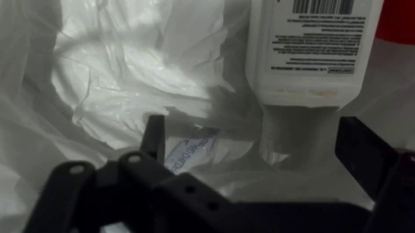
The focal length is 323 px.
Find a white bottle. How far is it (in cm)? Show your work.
Position in the image: (312, 37)
Edges: (250, 24), (375, 35)
Size in the image = sqrt((375 - 250)^2 + (35 - 24)^2) = 125 px
Physical size ≈ 5.8 cm
Depth = focal length * physical size / size in the image = 323 * 5.8 / 125 = 15.0 cm
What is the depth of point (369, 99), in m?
0.179
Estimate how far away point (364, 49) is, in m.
0.153
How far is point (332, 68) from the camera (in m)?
0.157
